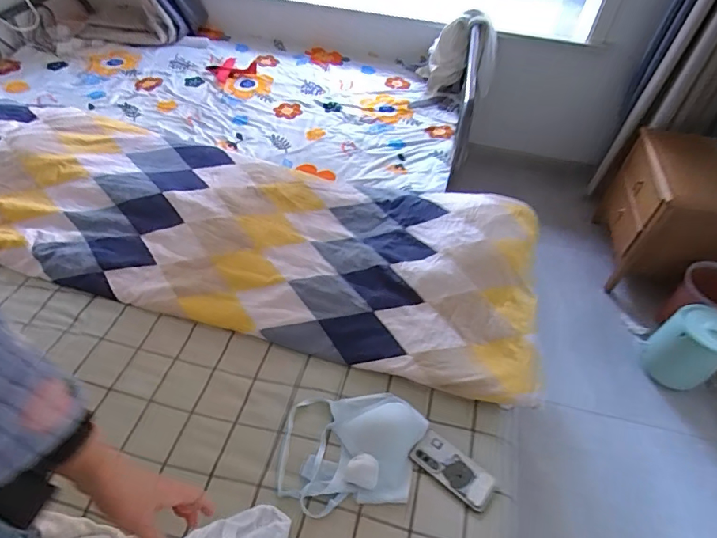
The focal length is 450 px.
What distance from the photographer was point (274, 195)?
1.286 meters

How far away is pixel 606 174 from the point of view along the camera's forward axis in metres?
2.094

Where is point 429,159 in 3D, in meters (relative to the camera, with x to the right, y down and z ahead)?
(0.250, -0.385, 1.593)

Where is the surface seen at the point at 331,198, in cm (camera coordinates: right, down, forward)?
(-7.7, -19.9, 129.1)

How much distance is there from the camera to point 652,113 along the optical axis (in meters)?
2.055

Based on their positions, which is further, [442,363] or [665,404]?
[665,404]

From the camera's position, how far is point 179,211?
1.231 m

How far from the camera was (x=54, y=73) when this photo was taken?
1792 mm

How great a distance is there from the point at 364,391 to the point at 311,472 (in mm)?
200

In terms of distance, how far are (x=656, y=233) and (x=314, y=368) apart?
1.350 meters

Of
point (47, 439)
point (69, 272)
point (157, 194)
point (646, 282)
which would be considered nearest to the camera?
point (47, 439)

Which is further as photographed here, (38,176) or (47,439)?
(38,176)

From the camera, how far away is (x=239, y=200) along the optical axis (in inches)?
50.15

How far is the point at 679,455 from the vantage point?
4.556 feet

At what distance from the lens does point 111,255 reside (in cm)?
117.3

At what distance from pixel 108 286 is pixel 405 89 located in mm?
1397

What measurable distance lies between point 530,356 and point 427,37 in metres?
1.438

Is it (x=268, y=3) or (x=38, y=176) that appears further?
(x=268, y=3)

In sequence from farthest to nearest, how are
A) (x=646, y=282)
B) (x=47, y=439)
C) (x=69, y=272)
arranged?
(x=646, y=282)
(x=69, y=272)
(x=47, y=439)

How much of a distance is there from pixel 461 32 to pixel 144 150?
4.073 feet

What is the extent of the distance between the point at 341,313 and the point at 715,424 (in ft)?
4.284

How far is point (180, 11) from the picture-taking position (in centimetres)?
200.8

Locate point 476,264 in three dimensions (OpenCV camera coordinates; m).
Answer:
(0.289, -0.011, 1.113)
